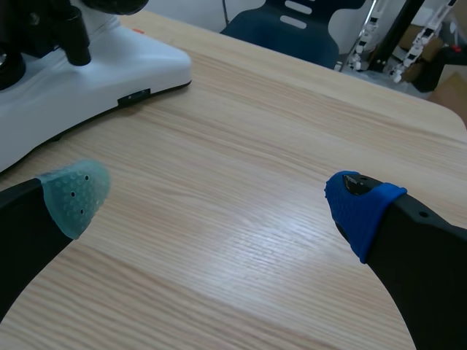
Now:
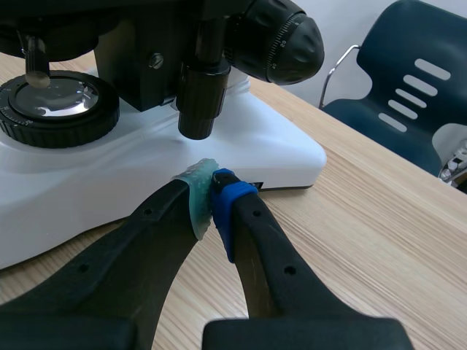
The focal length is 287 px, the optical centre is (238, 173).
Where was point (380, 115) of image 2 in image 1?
[281, 18]
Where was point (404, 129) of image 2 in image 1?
[304, 26]
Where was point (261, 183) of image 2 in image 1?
[149, 89]
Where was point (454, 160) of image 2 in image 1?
[359, 43]
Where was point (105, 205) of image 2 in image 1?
[41, 125]
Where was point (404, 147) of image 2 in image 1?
[307, 42]
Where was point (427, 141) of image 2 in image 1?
[325, 32]
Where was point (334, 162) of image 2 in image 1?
[209, 64]
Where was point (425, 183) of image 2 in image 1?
[280, 62]
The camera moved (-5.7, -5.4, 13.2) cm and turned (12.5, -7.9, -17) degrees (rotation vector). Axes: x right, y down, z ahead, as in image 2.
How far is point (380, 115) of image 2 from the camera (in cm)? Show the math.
Match in image 1: (281, 18)
Lens distortion: small
Without the rotation = (281, 18) rotated by (-12.5, 7.9, 17) degrees = (350, 110)
Disparity in x = 350 - 380 = -30 px
Pixels from centre = 350 - 238 = 112 px
Depth = (focal length × move right - pixels from centre × move ahead) / disparity = (287 × (-5.7) - 112 × 13.2) / (-30) = (-1635.9 - 1478.4) / (-30) = -3114.3 / (-30) = 103.8 cm
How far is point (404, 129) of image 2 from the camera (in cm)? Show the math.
Match in image 1: (304, 26)
Lens distortion: small
Without the rotation = (304, 26) rotated by (-12.5, 7.9, 17) degrees = (371, 122)
Disparity in x = 371 - 404 = -33 px
Pixels from centre = 371 - 238 = 133 px
Depth = (focal length × move right - pixels from centre × move ahead) / disparity = (287 × (-5.7) - 133 × 13.2) / (-33) = (-1635.9 - 1755.6) / (-33) = -3391.5 / (-33) = 102.8 cm
